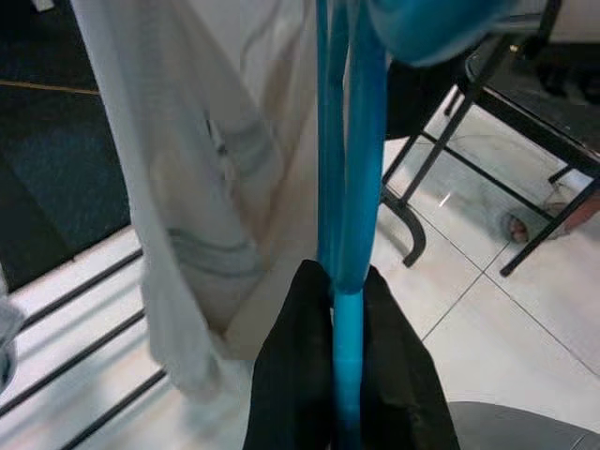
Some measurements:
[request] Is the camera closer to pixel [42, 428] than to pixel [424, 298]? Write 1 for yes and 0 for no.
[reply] 1
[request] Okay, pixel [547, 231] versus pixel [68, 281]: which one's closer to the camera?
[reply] pixel [68, 281]
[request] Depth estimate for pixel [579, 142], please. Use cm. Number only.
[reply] 63.1
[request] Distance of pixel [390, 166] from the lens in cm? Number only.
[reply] 95.9
